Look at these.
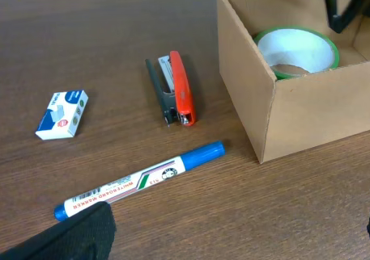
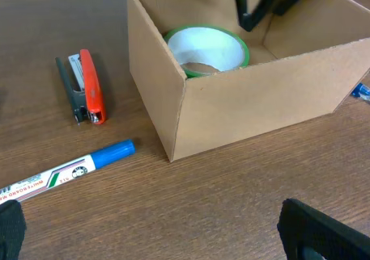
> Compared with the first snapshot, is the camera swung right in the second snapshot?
Yes
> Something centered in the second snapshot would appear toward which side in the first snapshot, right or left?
Right
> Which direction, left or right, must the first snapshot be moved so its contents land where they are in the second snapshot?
Left
